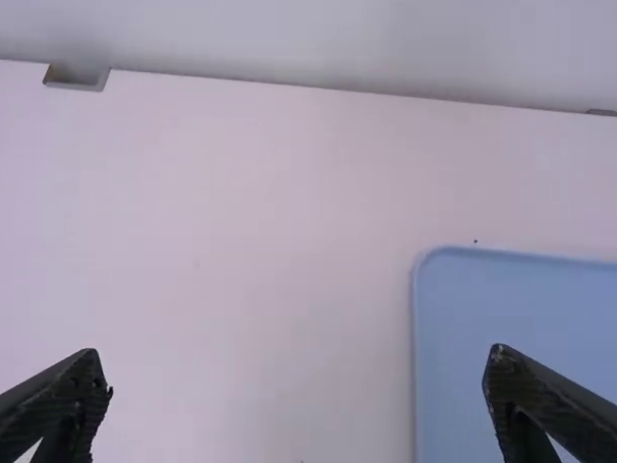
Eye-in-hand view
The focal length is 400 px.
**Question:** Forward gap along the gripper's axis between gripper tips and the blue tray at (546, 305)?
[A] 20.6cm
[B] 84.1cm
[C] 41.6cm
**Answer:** [A]

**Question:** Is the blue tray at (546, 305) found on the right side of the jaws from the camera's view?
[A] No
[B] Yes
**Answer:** [B]

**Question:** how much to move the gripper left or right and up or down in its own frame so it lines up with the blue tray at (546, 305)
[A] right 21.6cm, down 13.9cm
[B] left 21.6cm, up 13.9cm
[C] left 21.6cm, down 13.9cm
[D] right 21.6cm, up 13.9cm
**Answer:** [A]

